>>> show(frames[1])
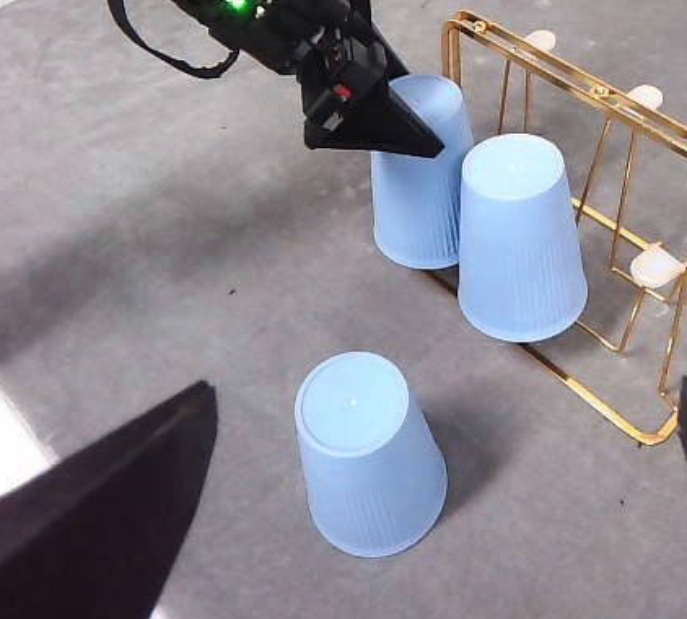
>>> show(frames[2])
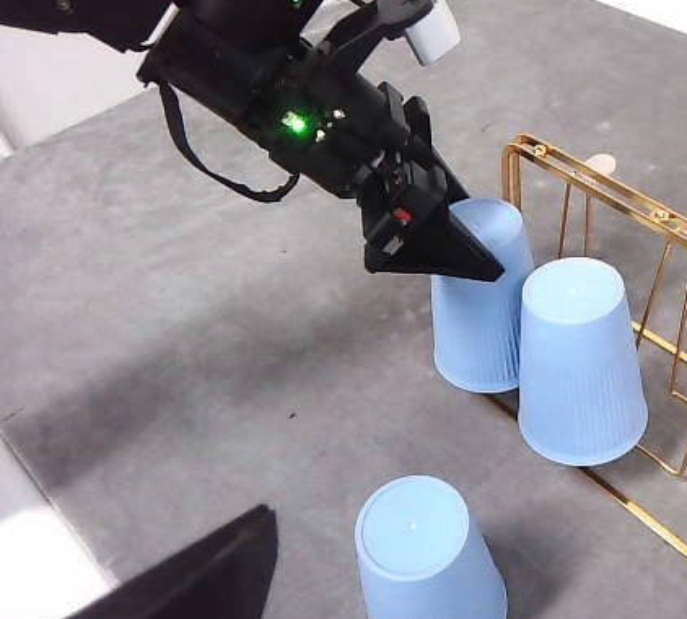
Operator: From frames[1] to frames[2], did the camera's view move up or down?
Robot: Up.
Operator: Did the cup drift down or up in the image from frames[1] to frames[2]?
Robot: Down.
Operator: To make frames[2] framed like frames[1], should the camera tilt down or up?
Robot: Down.
